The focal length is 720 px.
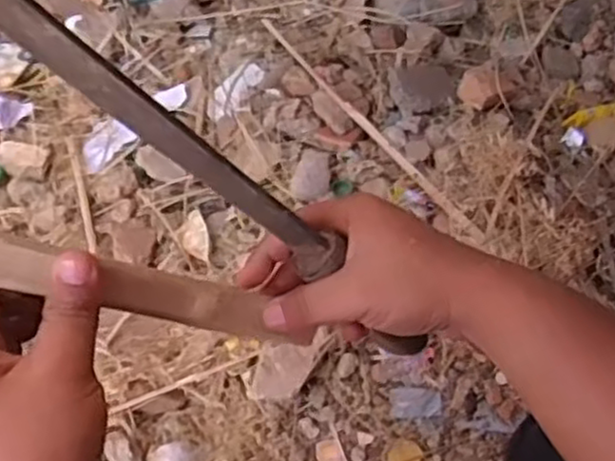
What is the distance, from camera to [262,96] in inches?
43.63

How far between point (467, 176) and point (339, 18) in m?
0.412

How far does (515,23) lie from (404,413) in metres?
0.658

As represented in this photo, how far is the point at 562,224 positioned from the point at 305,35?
0.548 meters

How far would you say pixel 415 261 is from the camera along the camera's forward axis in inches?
15.22

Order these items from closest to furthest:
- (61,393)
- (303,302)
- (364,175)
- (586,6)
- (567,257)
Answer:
(61,393), (303,302), (567,257), (364,175), (586,6)

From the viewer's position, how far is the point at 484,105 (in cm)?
101.3

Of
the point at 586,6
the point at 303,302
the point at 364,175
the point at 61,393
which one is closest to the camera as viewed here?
the point at 61,393

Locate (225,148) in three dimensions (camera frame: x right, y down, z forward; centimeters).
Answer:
(-11.8, -12.5, 112.5)

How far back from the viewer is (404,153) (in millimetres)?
1009

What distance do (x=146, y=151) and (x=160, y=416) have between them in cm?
38.8

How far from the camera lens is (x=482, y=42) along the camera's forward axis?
1.150 meters

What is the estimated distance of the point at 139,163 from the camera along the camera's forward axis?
109.8cm

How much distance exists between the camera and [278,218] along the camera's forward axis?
38.6 cm

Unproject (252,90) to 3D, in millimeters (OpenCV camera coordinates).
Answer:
(-79, -212, 1109)

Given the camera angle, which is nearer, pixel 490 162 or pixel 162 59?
pixel 490 162

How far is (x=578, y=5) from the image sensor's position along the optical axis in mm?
1137

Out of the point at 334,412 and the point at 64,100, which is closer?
the point at 334,412

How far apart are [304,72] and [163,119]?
0.792 m

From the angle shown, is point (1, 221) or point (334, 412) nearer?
point (334, 412)

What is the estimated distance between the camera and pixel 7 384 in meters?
0.326

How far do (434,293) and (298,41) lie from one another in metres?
0.857

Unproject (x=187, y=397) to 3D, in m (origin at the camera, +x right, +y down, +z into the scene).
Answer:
(-0.138, 0.200, 0.912)
